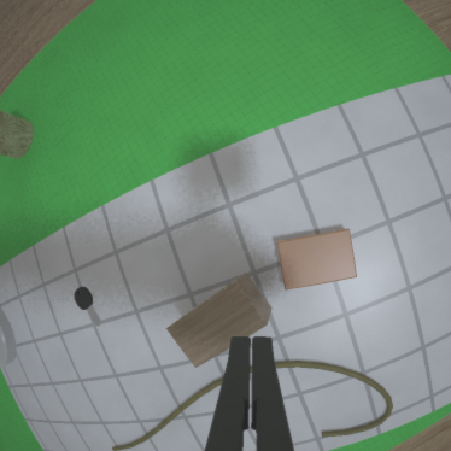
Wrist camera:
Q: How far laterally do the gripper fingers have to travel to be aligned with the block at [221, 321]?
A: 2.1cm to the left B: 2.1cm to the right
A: A: 2.1cm to the left
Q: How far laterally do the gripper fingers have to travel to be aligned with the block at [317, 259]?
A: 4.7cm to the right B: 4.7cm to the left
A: A: 4.7cm to the right
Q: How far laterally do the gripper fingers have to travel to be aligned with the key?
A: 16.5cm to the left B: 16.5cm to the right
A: A: 16.5cm to the left
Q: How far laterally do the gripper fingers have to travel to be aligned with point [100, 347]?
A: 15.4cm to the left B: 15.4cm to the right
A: A: 15.4cm to the left
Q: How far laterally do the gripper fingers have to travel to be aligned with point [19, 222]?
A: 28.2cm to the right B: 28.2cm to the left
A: B: 28.2cm to the left
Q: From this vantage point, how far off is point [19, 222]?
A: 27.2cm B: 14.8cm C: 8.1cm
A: A: 27.2cm
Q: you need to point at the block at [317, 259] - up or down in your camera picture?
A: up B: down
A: A: up
